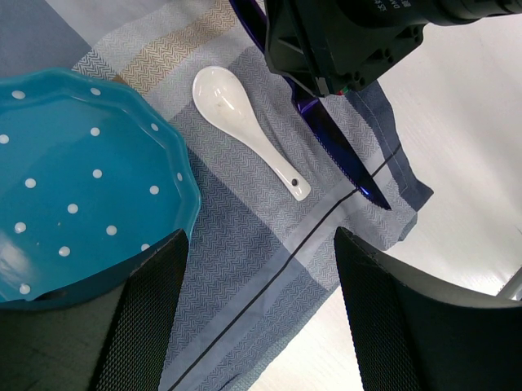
The straight-line distance between the gripper tips and the glossy purple knife at pixel (253, 18) is 16 cm.
Relative to the end effector, the teal dotted plate at pixel (99, 185) falls on the left.
The left/right gap between the gripper fingers and the white ceramic spoon at pixel (222, 101) measures 3 cm to the left.
